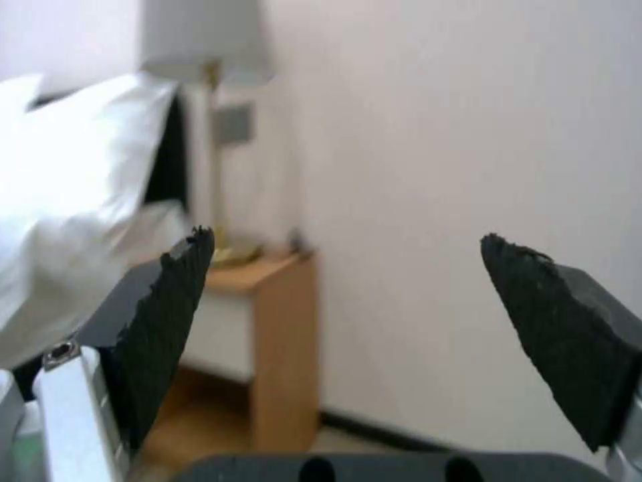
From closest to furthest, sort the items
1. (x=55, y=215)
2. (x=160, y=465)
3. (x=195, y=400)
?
(x=55, y=215)
(x=160, y=465)
(x=195, y=400)

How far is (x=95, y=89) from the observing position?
3.426 ft

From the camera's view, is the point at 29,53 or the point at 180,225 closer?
the point at 180,225

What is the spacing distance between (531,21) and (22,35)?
1916mm

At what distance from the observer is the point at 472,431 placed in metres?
0.847

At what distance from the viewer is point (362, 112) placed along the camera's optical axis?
2.890ft

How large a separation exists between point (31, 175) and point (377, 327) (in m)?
1.010

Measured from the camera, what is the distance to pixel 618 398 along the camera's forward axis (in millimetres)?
75

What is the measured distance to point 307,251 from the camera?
3.020ft

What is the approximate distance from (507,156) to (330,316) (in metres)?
0.562

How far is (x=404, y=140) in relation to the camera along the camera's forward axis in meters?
0.843

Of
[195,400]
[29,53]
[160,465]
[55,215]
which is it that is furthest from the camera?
[29,53]

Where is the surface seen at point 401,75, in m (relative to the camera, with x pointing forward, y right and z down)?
(0.828, 0.203, -0.320)

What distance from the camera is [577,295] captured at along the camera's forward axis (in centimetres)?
8.5

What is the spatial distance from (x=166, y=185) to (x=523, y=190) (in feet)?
3.414

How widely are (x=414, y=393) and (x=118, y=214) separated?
2.922 ft

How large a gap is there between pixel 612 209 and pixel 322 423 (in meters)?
0.848

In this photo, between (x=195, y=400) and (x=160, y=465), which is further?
(x=195, y=400)

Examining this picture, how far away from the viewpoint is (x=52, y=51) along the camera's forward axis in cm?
134.3

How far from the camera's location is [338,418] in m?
1.001

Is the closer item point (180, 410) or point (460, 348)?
point (460, 348)

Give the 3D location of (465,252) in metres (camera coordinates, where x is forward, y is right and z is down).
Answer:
(0.809, 0.357, 0.019)

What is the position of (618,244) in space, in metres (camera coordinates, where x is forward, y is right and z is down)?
(0.683, 0.624, 0.004)
